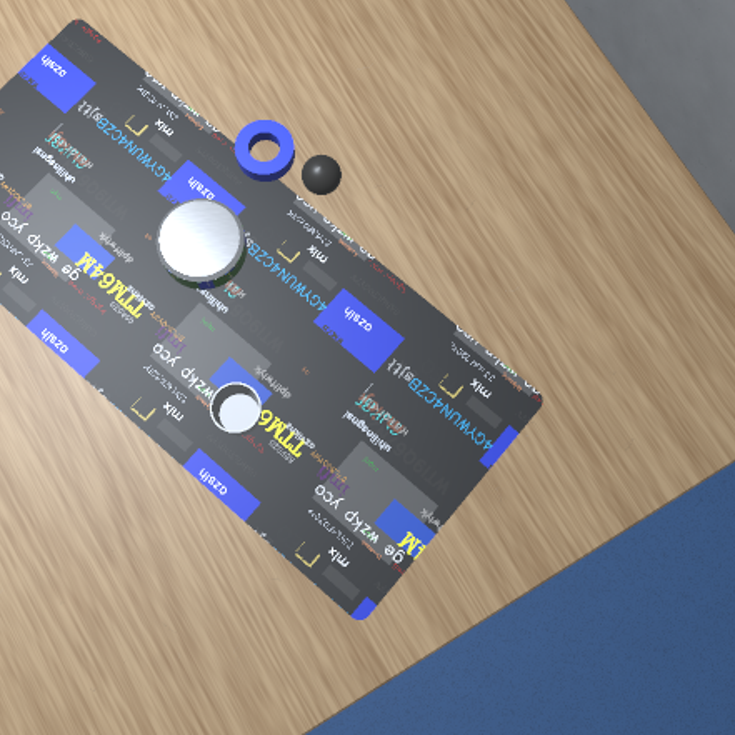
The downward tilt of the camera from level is 78°.
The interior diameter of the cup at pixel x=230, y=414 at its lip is 43 mm.
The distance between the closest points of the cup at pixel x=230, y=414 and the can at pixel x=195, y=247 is 104 mm.
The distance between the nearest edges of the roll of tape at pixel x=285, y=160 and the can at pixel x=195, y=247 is 46 mm.
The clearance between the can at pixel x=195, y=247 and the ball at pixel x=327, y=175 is 74 mm.
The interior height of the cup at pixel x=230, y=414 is 34 mm.
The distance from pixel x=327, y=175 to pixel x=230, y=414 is 249 mm.
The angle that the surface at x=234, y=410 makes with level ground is 0°.
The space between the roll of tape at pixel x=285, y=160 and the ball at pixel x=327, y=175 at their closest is 15 mm.
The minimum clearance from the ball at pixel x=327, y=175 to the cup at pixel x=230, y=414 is 206 mm.
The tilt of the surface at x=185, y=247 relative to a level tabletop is 0°.
